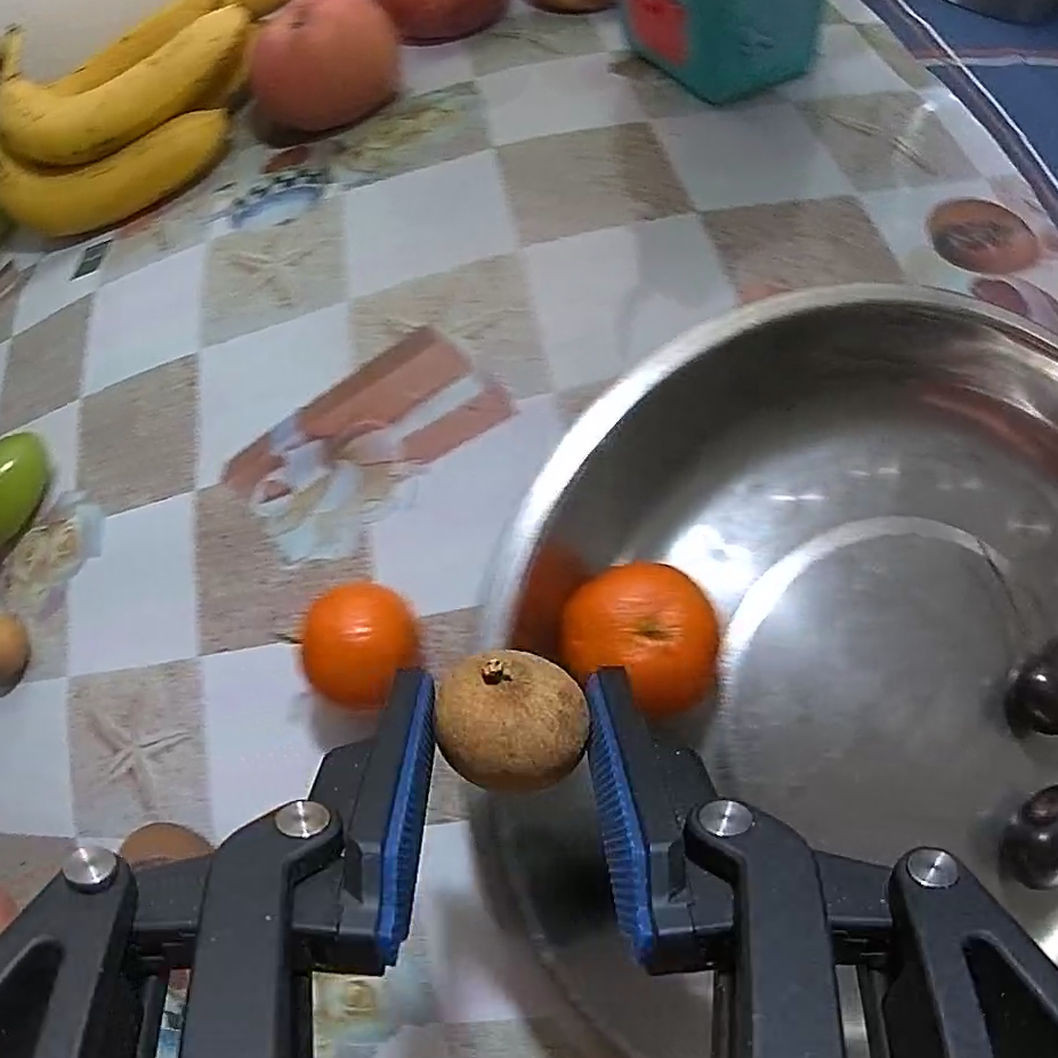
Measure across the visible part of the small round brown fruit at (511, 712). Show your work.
Real size: about 2.4 cm
Opposite edges: (511, 651), (511, 791)
Apparent size = 791 - 651 = 140 px
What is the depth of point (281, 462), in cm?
23.2
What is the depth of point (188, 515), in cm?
23.4
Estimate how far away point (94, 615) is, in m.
0.229
